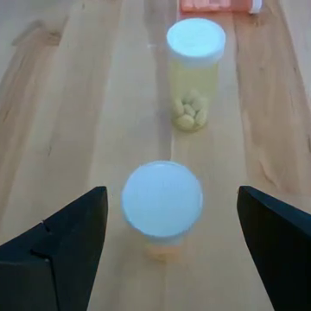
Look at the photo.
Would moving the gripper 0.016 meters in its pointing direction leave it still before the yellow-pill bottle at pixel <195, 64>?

Yes

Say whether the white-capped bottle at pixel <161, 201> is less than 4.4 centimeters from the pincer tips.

Yes

